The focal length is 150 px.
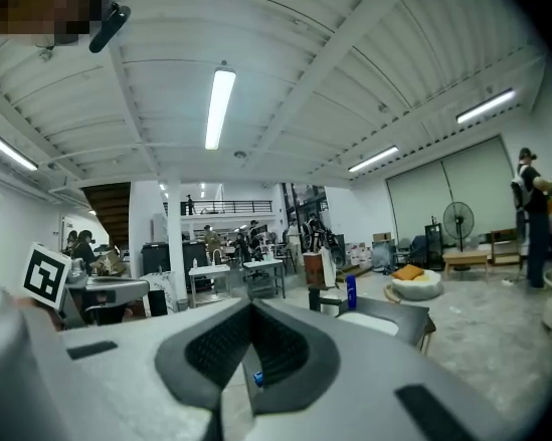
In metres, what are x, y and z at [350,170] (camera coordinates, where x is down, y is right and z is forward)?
(-1.174, 1.757, 3.375)

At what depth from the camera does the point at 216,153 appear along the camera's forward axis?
2.592 metres

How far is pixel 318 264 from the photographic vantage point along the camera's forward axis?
3522 millimetres

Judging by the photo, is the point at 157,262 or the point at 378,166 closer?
the point at 157,262

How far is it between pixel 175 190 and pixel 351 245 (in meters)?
5.170

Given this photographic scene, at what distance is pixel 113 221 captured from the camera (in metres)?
2.558

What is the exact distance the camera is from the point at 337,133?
8.231 feet

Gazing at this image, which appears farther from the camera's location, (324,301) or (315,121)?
(315,121)

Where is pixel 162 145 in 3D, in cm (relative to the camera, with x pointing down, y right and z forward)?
(-112.4, -159.8, 170.6)

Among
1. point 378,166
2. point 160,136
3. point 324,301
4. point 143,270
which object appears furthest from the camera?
point 378,166

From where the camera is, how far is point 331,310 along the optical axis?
67.5 cm

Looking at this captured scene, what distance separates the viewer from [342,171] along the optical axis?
423.4cm

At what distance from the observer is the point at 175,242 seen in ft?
7.811

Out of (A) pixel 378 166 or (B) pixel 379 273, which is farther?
(A) pixel 378 166

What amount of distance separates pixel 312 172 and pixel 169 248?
387.2cm

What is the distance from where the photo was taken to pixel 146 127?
148.5cm

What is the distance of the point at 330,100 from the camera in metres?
1.784

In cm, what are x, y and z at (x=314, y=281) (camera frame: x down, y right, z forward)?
(147.0, 94.8, 350.3)

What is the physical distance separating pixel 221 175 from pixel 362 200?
4.504 metres

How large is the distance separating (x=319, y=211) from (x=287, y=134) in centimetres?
398.8

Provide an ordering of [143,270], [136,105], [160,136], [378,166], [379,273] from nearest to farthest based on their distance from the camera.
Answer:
[136,105] < [160,136] < [143,270] < [379,273] < [378,166]

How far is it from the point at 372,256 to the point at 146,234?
19.787ft

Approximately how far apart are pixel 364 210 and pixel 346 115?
11.770 ft
